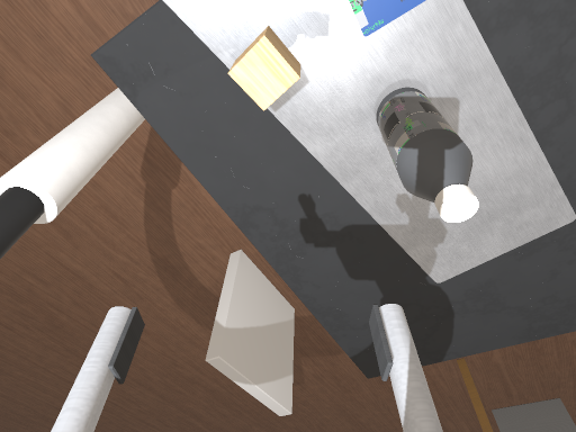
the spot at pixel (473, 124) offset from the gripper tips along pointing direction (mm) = 338
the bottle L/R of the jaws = right
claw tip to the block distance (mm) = 296
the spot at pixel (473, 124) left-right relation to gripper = right
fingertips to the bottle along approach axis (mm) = 193
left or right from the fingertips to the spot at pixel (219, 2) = left
